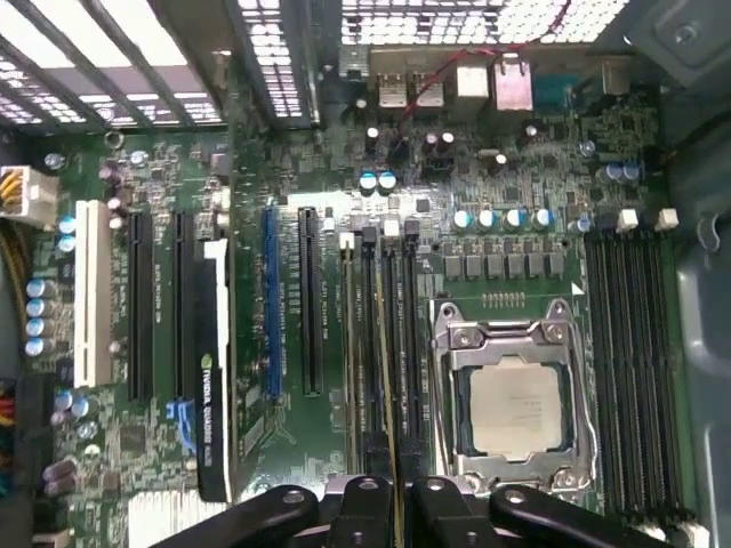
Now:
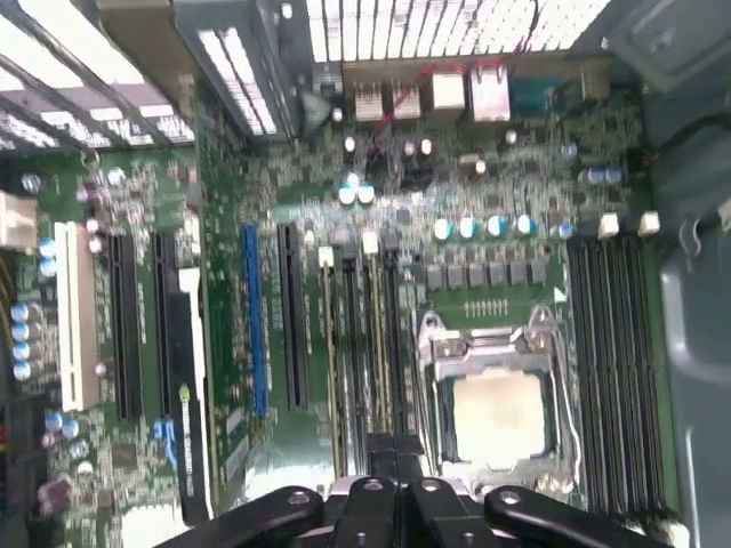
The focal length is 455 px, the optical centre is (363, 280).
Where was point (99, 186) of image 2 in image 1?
[122, 166]
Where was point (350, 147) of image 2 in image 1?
[372, 135]
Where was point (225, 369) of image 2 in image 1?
[246, 342]
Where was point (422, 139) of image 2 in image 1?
[443, 133]
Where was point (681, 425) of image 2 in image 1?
[698, 422]
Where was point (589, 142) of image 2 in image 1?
[607, 139]
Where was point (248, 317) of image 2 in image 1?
[266, 299]
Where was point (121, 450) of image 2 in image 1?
[130, 432]
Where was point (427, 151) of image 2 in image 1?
[449, 139]
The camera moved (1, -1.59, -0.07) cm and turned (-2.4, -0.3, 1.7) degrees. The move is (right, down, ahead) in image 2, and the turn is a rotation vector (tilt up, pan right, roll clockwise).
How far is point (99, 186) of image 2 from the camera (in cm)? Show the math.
Match in image 1: (122, 166)
Lens distortion: small
With the camera's turn undone = (122, 166) rotated by (2.4, 0.3, -1.7) degrees = (119, 153)
Shift in y = 153 − 186 = -33 px
Pixels from centre = 153 − 280 = -127 px
Depth = (focal length × move down − pixels from centre × move ahead) / shift = (455 × (-1.59) − (-127) × (-0.07)) / (-33) = (-723.45 − 8.89) / (-33) = -732.34 / (-33) = 22.2 cm
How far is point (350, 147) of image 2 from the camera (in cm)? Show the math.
Match in image 1: (372, 135)
Lens distortion: small
With the camera's turn undone = (372, 135) rotated by (2.4, 0.3, -1.7) degrees = (370, 113)
Shift in y = 113 − 147 = -34 px
Pixels from centre = 113 − 280 = -167 px
Depth = (focal length × move down − pixels from centre × move ahead) / shift = (455 × (-1.59) − (-167) × (-0.07)) / (-34) = (-723.45 − 11.69) / (-34) = -735.14 / (-34) = 21.6 cm
